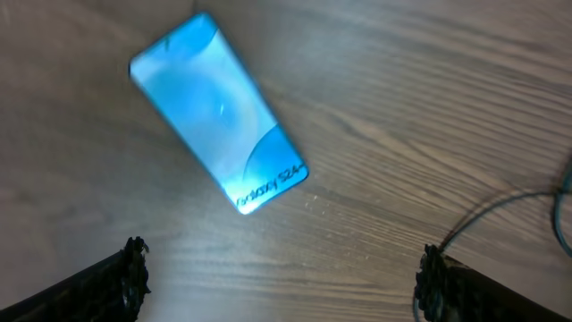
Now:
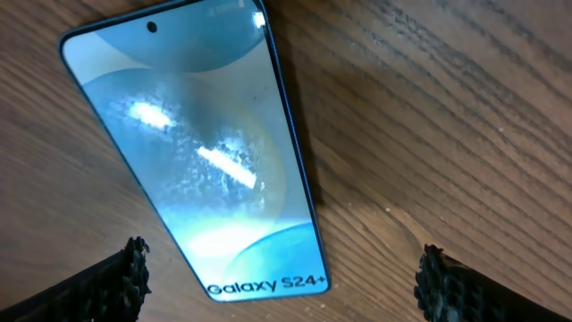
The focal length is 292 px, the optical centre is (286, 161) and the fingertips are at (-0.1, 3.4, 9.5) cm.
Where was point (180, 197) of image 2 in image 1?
[202, 130]
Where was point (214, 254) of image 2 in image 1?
[232, 171]
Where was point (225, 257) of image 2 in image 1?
[239, 170]
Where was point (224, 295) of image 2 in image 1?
[248, 205]
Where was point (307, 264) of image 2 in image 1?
[287, 157]
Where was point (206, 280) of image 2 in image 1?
[234, 195]
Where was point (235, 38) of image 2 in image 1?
[204, 35]
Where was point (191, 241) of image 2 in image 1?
[217, 165]
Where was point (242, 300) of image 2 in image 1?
[261, 207]
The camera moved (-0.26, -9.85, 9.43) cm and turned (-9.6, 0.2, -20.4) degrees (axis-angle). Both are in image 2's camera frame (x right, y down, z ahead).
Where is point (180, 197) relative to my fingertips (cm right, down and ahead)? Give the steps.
Match in image 1: (202, 130)
Lens distortion: small
With the camera's turn undone = (202, 130) rotated by (9.6, -0.2, 20.4) degrees = (223, 51)
Parallax in y = 51 - 197 = -146 px
Pixels from centre = 51 - 161 = -110 px
Depth = (focal length * move down - pixels from centre * move ahead) / parallax = (292 * (-9.85) - (-110) * 9.43) / (-146) = (-2876.2 - (-1037.3)) / (-146) = -1838.9 / (-146) = 12.6 cm
Right of the camera = (x - centre x) * depth / focal length = (180 - 286) * 12.6 / 292 = -4.6 cm
Down from the camera = (y - centre y) * depth / focal length = (197 - 161) * 12.6 / 292 = 1.6 cm
Offset = (right, down, depth) - fingertips = (-4.6, 1.6, 12.6) - (-0.1, 3.4, 9.5) = (-4.5, -1.8, 3.1) cm
Between the fingers? no
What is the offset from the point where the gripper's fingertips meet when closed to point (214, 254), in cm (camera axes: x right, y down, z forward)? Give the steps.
Match in image 1: (232, 171)
Lens distortion: small
With the camera's turn undone = (232, 171) rotated by (9.6, -0.2, 20.4) degrees = (239, 103)
Parallax in y = 103 - 254 = -151 px
Pixels from centre = 103 - 161 = -58 px
Depth = (focal length * move down - pixels from centre * move ahead) / parallax = (292 * (-9.85) - (-58) * 9.43) / (-151) = (-2876.2 - (-546.94)) / (-151) = -2329.26 / (-151) = 15.4 cm
Right of the camera = (x - centre x) * depth / focal length = (214 - 286) * 15.4 / 292 = -3.8 cm
Down from the camera = (y - centre y) * depth / focal length = (254 - 161) * 15.4 / 292 = 4.9 cm
Offset = (right, down, depth) - fingertips = (-3.8, 4.9, 15.4) - (-0.1, 3.4, 9.5) = (-3.7, 1.5, 5.9) cm
Between the fingers? no
